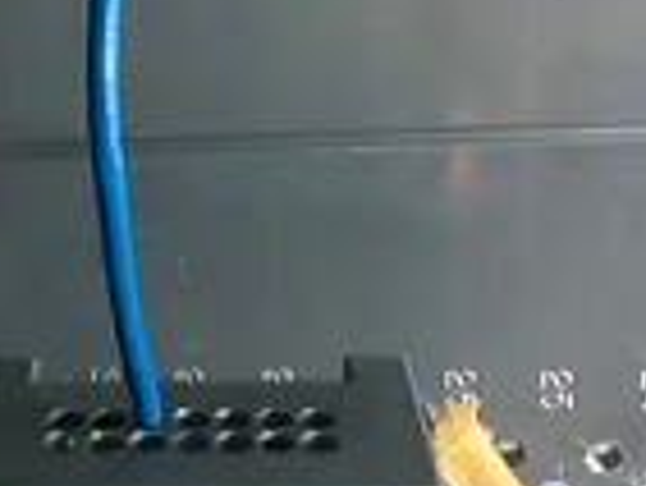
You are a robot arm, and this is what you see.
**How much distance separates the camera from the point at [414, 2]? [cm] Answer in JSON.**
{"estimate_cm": 29.0}

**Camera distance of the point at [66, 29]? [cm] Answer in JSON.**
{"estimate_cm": 29.6}

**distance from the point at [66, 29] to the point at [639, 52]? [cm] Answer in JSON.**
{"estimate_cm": 11.9}

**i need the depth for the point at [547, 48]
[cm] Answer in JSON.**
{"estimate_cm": 29.0}

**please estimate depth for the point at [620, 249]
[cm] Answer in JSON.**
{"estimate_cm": 29.7}

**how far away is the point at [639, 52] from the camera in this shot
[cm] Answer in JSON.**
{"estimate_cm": 28.8}

